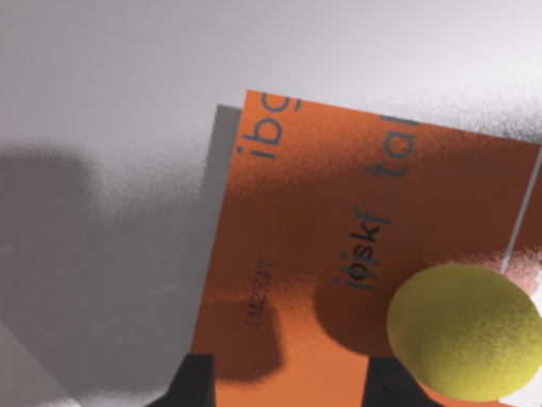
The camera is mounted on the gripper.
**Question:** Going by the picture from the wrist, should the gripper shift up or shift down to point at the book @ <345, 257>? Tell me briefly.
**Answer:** Up, in the camera frame.

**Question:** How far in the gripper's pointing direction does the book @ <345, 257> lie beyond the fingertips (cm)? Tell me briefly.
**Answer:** 5.0 centimeters from the fingertips.

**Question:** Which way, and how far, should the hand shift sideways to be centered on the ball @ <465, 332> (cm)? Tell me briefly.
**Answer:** 4.7 centimeters right, more or less.

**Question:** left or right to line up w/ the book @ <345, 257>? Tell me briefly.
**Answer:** Hmm, right.

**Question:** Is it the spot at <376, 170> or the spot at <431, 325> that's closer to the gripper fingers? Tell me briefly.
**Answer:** It's the spot at <431, 325>.

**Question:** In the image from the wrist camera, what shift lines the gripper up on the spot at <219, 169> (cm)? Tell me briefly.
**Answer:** Shift it 2.7 centimeters left and 4.8 centimeters up.

